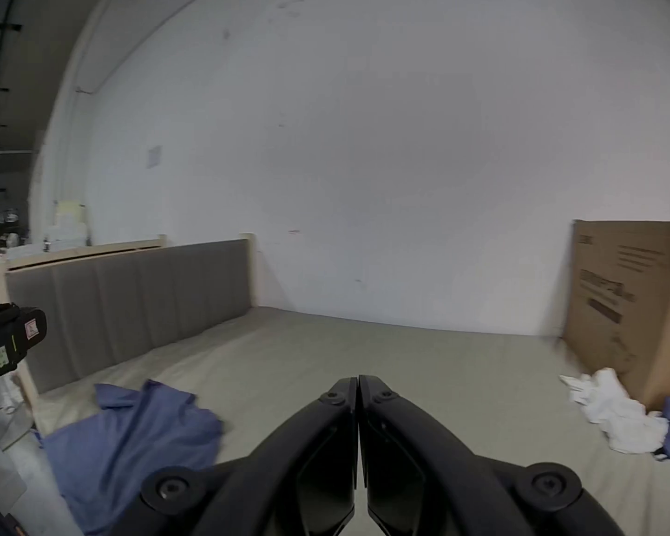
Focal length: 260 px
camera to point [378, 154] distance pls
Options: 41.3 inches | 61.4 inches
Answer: 41.3 inches
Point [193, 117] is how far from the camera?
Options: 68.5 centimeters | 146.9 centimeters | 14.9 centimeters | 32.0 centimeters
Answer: 146.9 centimeters
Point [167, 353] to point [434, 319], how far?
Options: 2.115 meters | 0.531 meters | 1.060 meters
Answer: 1.060 meters
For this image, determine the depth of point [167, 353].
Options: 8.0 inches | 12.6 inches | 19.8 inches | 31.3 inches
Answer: 31.3 inches
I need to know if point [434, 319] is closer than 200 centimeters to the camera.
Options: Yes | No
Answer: Yes
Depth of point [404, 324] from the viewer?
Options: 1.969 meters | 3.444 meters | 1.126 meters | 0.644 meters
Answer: 1.126 meters
